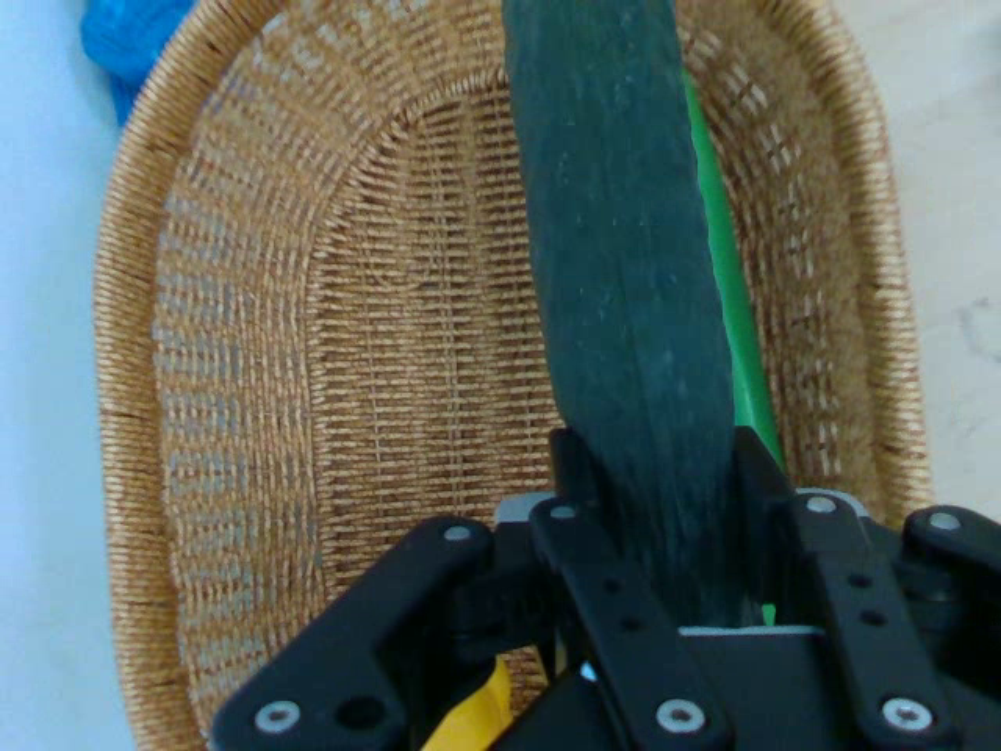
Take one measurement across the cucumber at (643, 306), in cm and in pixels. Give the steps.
Actual span ≈ 3.5 cm
Edges: (541, 323), (719, 294)
Span in the image = sqrt((719 - 541)^2 + (323 - 294)^2) = 180 px
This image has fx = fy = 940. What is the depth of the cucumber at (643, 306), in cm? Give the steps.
Depth = focal length * actual span / span in the image = 940 * 3.5 / 180 = 18.3 cm
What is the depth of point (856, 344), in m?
0.257
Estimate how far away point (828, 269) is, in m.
0.273
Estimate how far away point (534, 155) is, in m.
0.191
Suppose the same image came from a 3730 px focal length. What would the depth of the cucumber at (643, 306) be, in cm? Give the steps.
Depth = focal length * actual span / span in the image = 3730 * 3.5 / 180 = 72.5 cm
